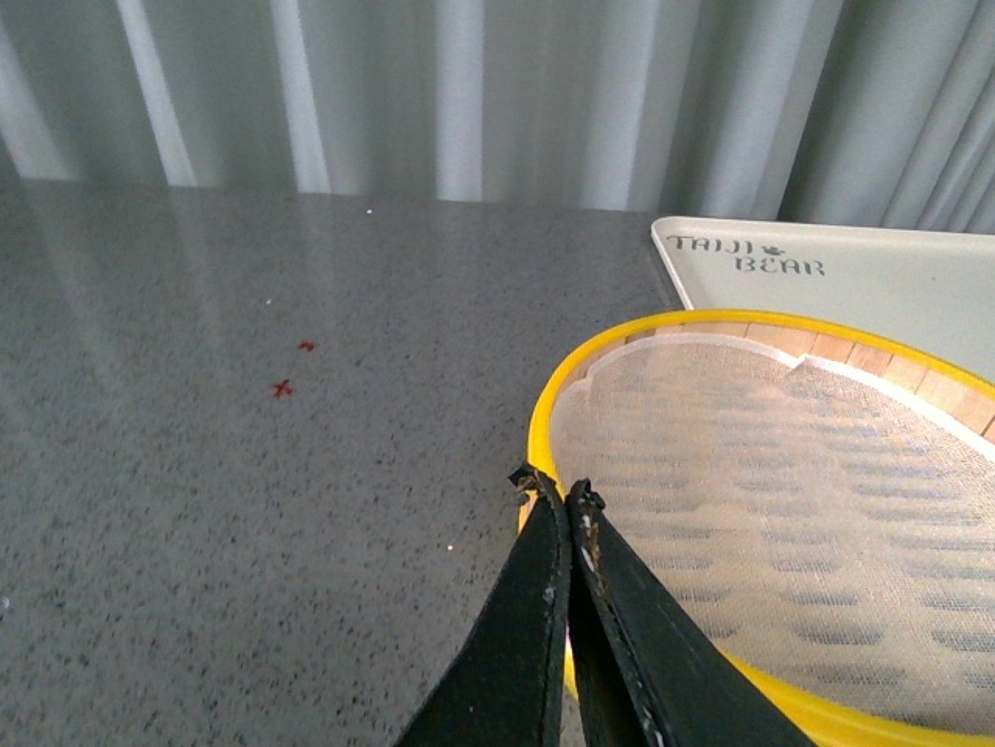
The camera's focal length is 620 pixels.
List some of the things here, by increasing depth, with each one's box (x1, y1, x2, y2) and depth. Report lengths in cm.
white tray: [651, 216, 995, 381]; 52.6 cm
gray curtain: [0, 0, 995, 232]; 59.5 cm

